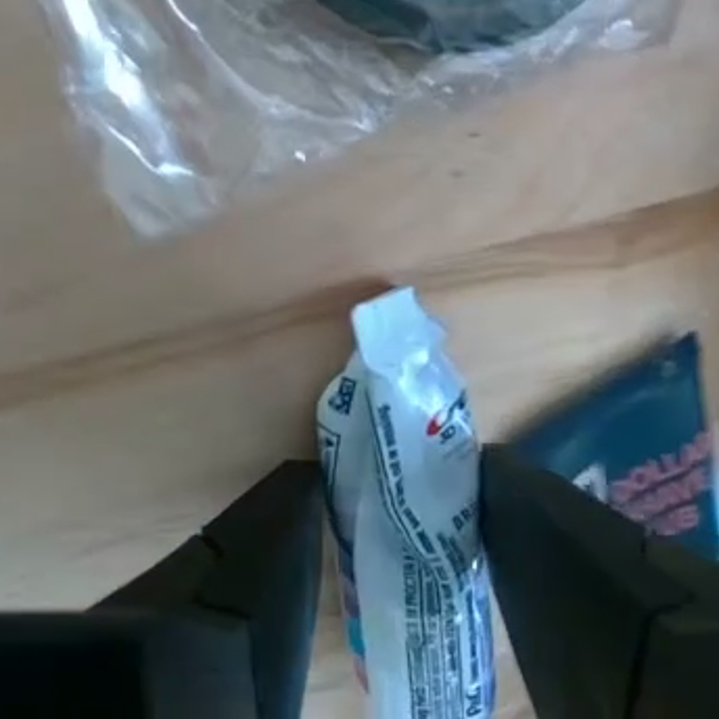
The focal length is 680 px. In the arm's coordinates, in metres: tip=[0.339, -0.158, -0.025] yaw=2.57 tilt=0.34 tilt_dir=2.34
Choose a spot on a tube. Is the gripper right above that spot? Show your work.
Tube: pixel (408, 531)
Spot straight below the gripper: (389, 468)
Gap right in the picture ≈ -0.003 m
Gap up in the picture ≈ -0.002 m
Picture right, in the arm's axes = (cos(yaw), sin(yaw)) = (cos(2.57), sin(2.57)) = (-0.841, 0.541)
Picture up, in the arm's axes = (-sin(yaw), cos(yaw)) = (-0.541, -0.841)
Move = gap right × picture right + gap up × picture up = -0.003 × (-0.841, 0.541) + (-0.002) × (-0.541, -0.841) = (0.004, 0.000) m
Goal = tip + move = (0.339, -0.158) + (0.004, 0.000) = (0.343, -0.158) m
Distance to move = √(0.004² + 0.000²) = 0.004 m
Lined up (within 0.02 m)? 0.004 < 0.02, so yes
